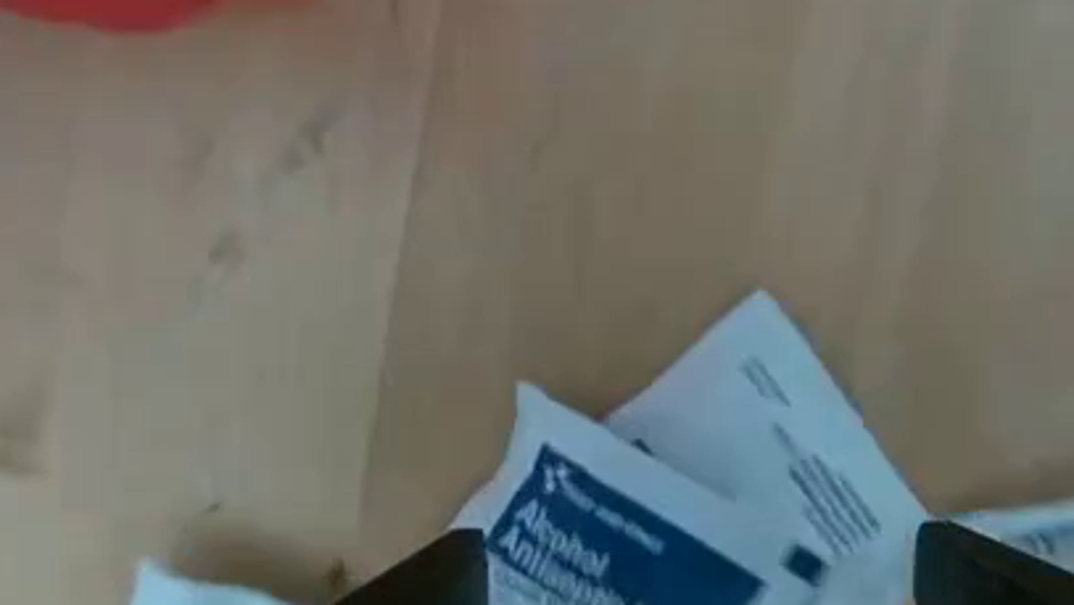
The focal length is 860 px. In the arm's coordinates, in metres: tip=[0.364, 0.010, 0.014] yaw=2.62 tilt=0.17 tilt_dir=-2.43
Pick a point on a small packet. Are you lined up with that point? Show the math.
Small packet: at (653, 593)
Spot straight below the gripper: (688, 536)
Gap right in the image ≈ -0.005 m
Gap up in the image ≈ -0.010 m
Image right, in the arm's axes = (cos(yaw), sin(yaw)) = (cos(2.62), sin(2.62)) = (-0.867, 0.498)
Image up, in the arm's axes = (-sin(yaw), cos(yaw)) = (-0.498, -0.867)
Move = gap right × image right + gap up × image up = -0.005 × (-0.867, 0.498) + (-0.010) × (-0.498, -0.867) = (0.009, 0.006) m
Goal = tip + move = (0.364, 0.010) + (0.009, 0.006) = (0.373, 0.016) m
Length of the move = √(0.009² + 0.006²) = 0.011 m
Lined up (within 0.02 m)? 0.011 < 0.02, so yes
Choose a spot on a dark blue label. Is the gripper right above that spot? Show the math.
Dark blue label: at (576, 537)
Spot straight below the gripper: (688, 536)
Gap right in the image ≈ -0.015 m
Gap up in the image ≈ -0.002 m
Image right, in the arm's axes = (cos(yaw), sin(yaw)) = (cos(2.62), sin(2.62)) = (-0.867, 0.498)
Image up, in the arm's axes = (-sin(yaw), cos(yaw)) = (-0.498, -0.867)
Move = gap right × image right + gap up × image up = -0.015 × (-0.867, 0.498) + (-0.002) × (-0.498, -0.867) = (0.014, -0.006) m
Goal = tip + move = (0.364, 0.010) + (0.014, -0.006) = (0.378, 0.004) m
Length of the move = √(0.014² + (-0.006)²) = 0.015 m
Lined up (within 0.02 m)? 0.015 < 0.02, so yes
